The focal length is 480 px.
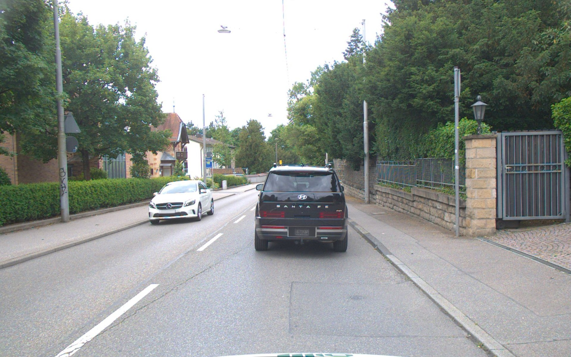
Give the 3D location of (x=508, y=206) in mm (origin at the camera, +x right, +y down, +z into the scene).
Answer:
(4726, 633, 10410)

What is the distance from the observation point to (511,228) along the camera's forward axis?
10.5 metres

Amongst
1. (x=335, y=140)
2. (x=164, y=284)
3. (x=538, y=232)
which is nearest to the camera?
(x=164, y=284)

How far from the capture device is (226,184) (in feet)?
189

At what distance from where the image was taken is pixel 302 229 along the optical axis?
29.3 ft

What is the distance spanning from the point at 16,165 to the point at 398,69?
24165mm

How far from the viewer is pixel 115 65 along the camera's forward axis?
2724 centimetres

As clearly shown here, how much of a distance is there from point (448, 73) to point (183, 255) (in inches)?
305

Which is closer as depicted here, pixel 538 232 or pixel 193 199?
pixel 538 232

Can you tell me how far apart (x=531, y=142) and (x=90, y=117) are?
22.5 m

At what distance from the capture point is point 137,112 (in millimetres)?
27651

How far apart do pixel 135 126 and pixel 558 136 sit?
28.0m

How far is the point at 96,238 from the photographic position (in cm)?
1318

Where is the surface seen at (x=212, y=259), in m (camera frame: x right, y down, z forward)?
(-1.42, 1.46, 8.77)

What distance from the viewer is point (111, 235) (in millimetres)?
14164

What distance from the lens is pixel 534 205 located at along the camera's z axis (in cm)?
1039

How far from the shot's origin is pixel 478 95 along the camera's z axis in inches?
502

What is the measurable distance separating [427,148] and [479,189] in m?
3.63

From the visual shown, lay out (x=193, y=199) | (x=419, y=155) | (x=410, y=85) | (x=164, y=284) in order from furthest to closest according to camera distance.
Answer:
(x=193, y=199), (x=419, y=155), (x=410, y=85), (x=164, y=284)

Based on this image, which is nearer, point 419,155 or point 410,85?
point 410,85

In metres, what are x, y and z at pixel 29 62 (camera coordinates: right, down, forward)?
(-8.05, -3.33, 14.82)

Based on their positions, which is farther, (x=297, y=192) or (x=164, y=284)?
(x=297, y=192)

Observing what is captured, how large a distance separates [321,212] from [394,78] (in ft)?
20.4
